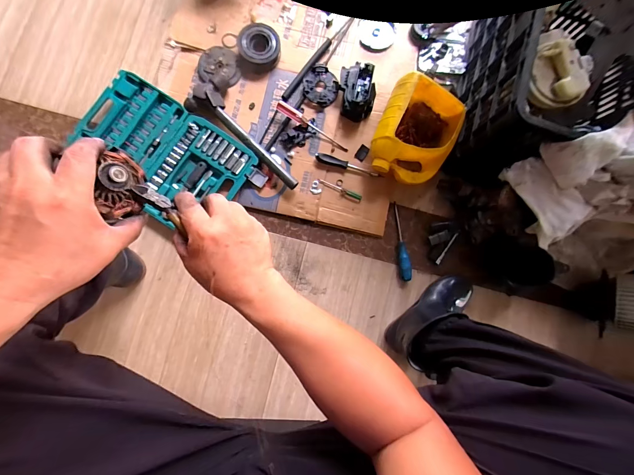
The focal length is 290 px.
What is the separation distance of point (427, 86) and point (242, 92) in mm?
445

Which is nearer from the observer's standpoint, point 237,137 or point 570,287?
point 237,137

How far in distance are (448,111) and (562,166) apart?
0.947 ft

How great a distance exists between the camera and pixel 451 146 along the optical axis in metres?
0.669

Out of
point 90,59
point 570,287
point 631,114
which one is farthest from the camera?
point 570,287

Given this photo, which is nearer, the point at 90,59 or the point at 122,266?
the point at 122,266

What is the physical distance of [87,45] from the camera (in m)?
0.730

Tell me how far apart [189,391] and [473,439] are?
59.0 centimetres

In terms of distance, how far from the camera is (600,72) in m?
0.531

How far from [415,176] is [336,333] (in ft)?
1.614

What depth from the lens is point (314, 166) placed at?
714mm

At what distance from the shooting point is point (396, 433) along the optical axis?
275 mm

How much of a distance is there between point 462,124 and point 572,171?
259mm

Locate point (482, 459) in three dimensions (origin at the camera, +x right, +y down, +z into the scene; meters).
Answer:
(0.174, 0.234, 0.307)

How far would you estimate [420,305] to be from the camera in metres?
0.682

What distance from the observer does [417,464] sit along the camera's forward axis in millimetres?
253

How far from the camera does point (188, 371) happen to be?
67.2cm

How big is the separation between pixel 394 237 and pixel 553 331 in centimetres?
47.6

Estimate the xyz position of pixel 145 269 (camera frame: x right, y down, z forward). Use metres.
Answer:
(-0.401, 0.074, 0.685)

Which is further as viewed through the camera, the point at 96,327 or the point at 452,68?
the point at 452,68

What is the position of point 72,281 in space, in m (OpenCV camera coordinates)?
(-0.200, 0.036, 0.239)

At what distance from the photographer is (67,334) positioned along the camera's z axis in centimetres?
64.3

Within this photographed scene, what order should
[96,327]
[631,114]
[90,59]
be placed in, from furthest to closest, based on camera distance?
1. [90,59]
2. [96,327]
3. [631,114]
